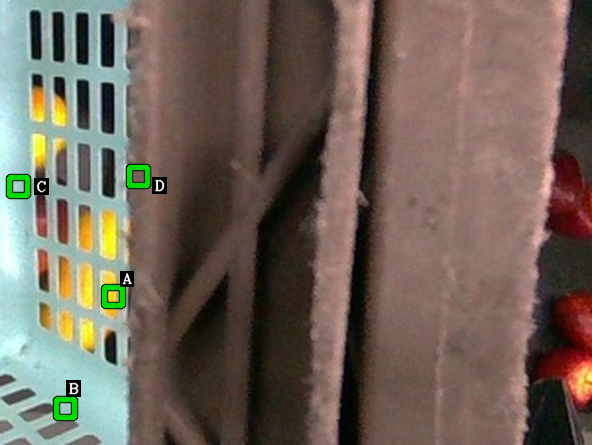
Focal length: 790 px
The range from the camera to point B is 33.5 cm.
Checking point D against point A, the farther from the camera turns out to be point A.
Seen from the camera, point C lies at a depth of 34.8 cm.
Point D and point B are 28.6 cm apart.
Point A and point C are 6.8 cm apart.
